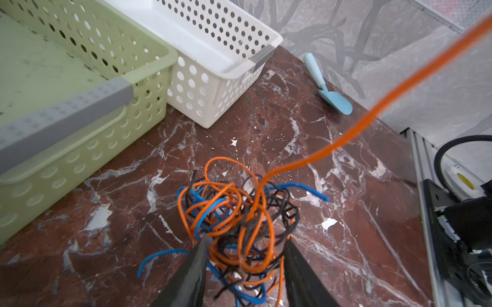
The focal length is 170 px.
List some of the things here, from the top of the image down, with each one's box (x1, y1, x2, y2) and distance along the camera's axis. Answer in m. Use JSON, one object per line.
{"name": "white plastic basket", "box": [105, 0, 283, 128], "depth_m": 0.356}
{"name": "light blue scoop", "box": [304, 53, 353, 115], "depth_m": 0.420}

